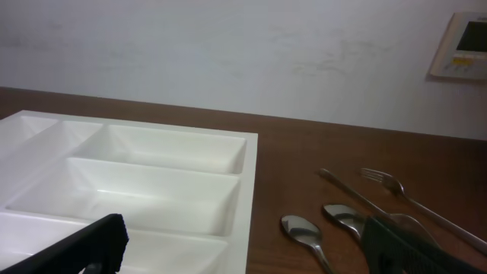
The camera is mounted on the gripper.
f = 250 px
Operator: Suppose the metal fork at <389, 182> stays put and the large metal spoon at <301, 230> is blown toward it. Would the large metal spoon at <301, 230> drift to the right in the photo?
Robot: yes
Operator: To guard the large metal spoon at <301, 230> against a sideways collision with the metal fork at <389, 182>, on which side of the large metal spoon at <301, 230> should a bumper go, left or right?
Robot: right
